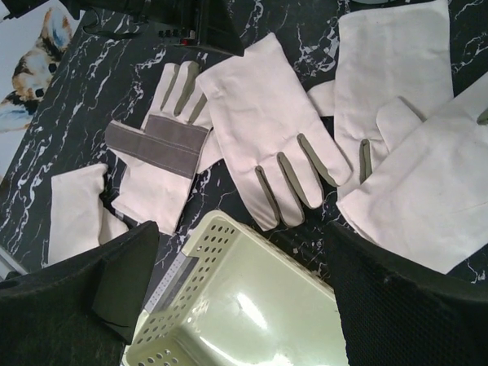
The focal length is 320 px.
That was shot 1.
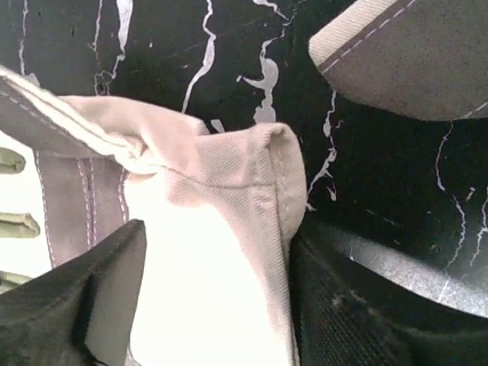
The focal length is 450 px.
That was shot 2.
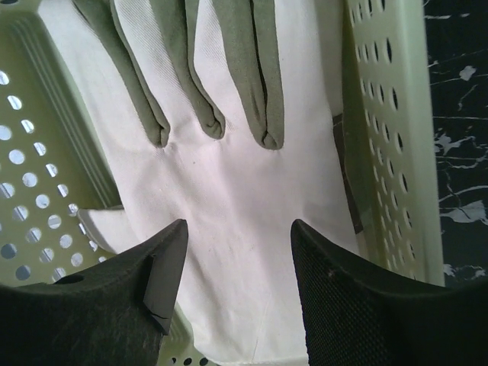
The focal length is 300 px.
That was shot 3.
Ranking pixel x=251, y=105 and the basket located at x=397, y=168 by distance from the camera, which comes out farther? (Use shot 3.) Pixel x=251, y=105
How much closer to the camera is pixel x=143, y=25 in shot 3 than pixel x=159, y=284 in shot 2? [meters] 0.036 metres
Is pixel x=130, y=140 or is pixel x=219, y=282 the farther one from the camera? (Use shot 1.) Pixel x=130, y=140
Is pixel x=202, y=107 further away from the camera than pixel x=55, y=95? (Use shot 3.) No
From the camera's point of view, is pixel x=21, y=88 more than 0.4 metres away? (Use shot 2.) No
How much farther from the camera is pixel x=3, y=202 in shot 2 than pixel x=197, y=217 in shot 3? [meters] 0.059 metres
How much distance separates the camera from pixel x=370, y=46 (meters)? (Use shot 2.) 0.121 metres
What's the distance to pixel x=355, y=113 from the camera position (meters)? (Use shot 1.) 0.382 metres
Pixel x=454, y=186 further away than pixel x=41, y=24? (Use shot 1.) No
